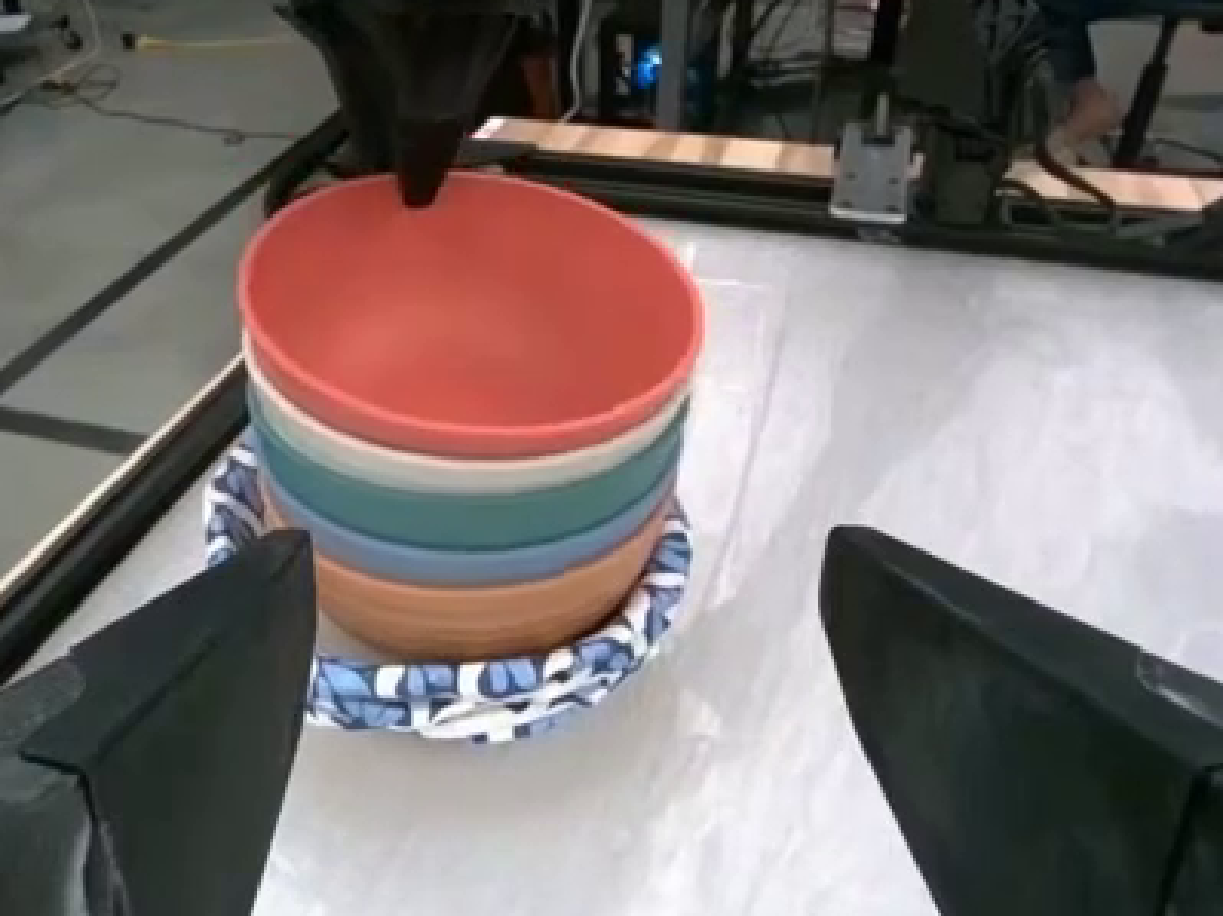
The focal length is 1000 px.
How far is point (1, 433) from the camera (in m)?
1.979
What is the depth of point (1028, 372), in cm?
57.8
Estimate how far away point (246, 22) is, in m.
4.567
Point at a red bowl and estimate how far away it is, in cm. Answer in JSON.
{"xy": [476, 329], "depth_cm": 39.2}
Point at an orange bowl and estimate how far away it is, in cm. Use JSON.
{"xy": [427, 623], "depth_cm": 32.6}
